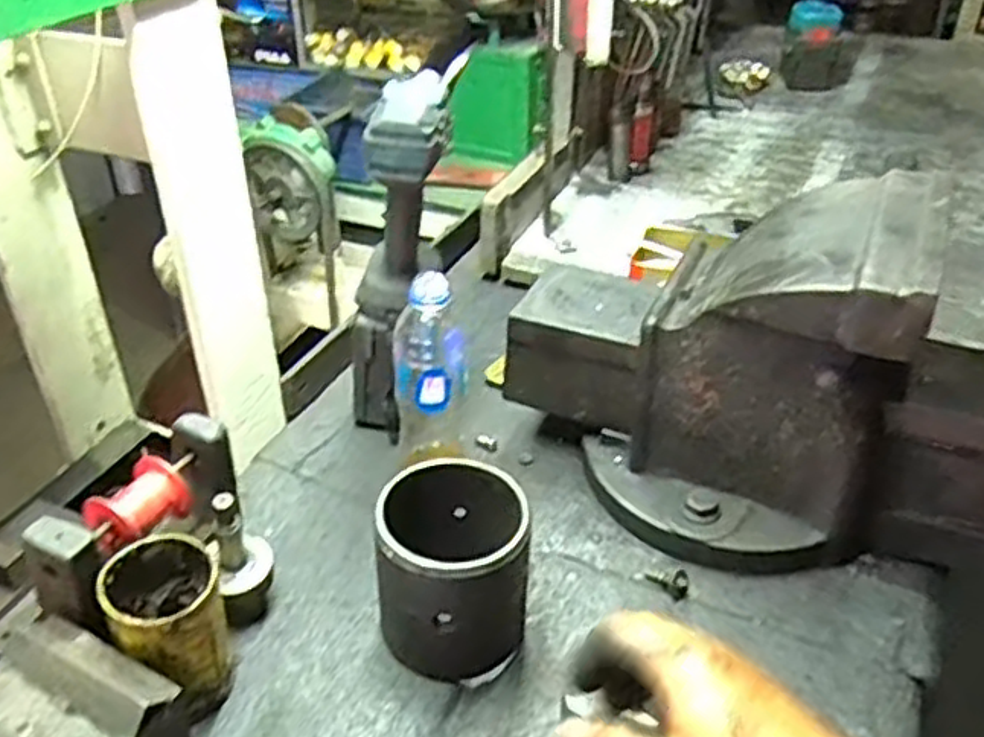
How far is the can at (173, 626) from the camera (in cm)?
61.3
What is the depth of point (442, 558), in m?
0.603
